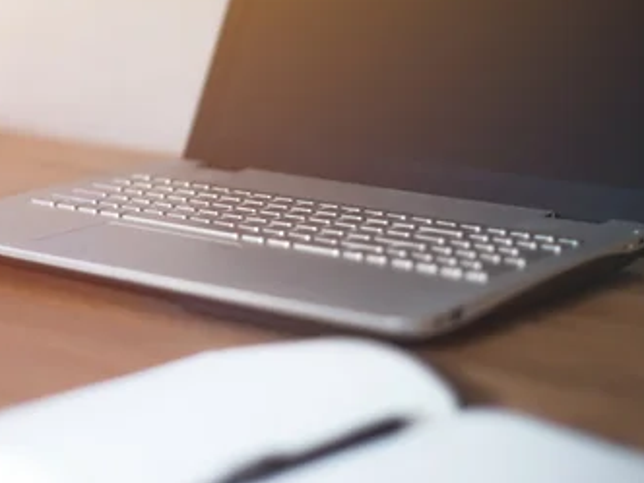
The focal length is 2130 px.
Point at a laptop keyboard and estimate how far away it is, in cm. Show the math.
Location: (315, 225)
Edge pixels: (35, 198), (579, 245)
Apparent span = sqrt((579 - 35)^2 + (245 - 198)^2) = 546 px
True span: about 28.4 cm
Distance from the camera = focal length * true span / apparent span = 2130 * 28.4 / 546 = 110.8 cm
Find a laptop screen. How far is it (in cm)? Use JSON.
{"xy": [460, 28], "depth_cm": 120.0}
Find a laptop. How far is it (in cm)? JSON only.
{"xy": [418, 96], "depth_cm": 120.8}
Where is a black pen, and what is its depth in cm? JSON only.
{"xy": [301, 456], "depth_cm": 88.3}
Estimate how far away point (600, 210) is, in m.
1.127
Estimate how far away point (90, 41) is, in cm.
154.3
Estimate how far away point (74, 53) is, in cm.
155.6
